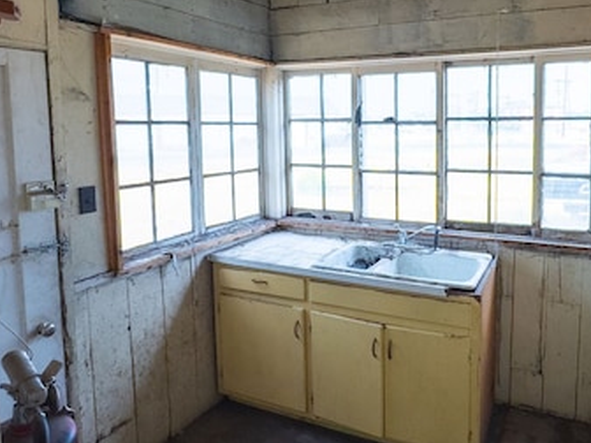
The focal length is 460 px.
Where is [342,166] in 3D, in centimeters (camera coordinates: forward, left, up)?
(282, -31, 35)

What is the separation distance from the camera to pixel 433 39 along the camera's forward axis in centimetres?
226

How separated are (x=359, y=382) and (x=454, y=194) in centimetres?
109

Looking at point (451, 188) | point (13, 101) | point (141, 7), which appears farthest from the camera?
point (451, 188)

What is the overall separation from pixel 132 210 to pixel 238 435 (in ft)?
3.96

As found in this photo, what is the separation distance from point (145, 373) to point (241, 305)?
51 cm

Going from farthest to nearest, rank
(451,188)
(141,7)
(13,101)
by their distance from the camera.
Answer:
(451,188), (141,7), (13,101)

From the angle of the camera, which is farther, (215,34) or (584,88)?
(215,34)

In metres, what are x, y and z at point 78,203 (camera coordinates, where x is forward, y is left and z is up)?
(2.00, 0.82, 0.09)

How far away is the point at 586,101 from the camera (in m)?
2.01

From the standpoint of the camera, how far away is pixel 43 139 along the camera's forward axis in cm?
183

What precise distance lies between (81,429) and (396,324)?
132 cm

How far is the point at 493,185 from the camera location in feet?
7.70

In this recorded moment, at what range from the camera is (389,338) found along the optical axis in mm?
2112

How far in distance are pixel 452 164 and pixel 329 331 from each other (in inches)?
43.2

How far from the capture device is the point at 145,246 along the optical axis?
2.37 meters

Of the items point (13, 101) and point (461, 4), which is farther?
point (461, 4)

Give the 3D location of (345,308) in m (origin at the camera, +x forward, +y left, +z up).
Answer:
(2.21, -0.25, -0.39)

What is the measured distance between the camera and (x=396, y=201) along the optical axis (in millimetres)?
2666

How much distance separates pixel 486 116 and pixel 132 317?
1964mm

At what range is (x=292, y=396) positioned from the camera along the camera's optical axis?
2.47 meters

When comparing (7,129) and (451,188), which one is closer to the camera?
(7,129)

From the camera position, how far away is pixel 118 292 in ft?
7.24
